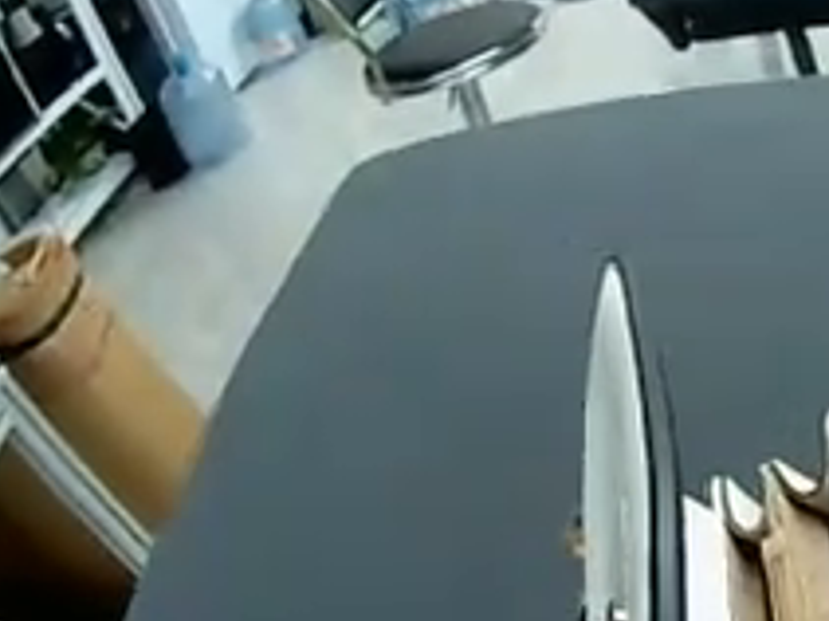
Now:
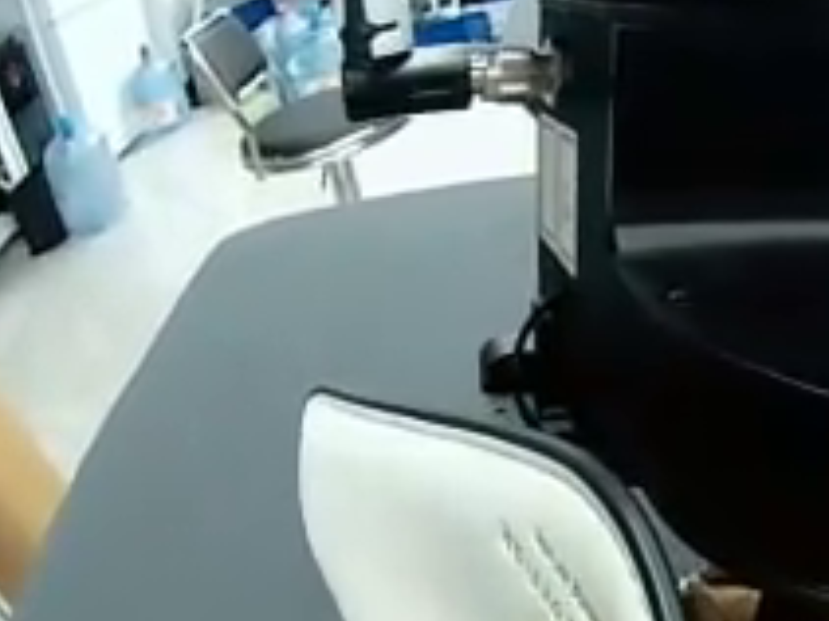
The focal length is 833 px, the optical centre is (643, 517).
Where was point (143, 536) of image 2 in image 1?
[284, 461]
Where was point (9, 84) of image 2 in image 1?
[118, 28]
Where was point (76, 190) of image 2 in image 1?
[195, 124]
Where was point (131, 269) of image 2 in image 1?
[257, 197]
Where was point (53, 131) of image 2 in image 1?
[166, 70]
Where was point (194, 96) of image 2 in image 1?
[310, 26]
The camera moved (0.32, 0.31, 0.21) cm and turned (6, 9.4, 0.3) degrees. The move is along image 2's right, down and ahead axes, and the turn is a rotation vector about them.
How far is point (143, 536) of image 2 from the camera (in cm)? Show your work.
Match in image 1: (284, 461)
Lens distortion: too large to triangulate
Estimated depth ≈ 40.4 cm
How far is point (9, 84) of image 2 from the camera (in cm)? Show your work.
Match in image 1: (118, 28)
Lens distortion: too large to triangulate
Estimated depth ≈ 252.3 cm
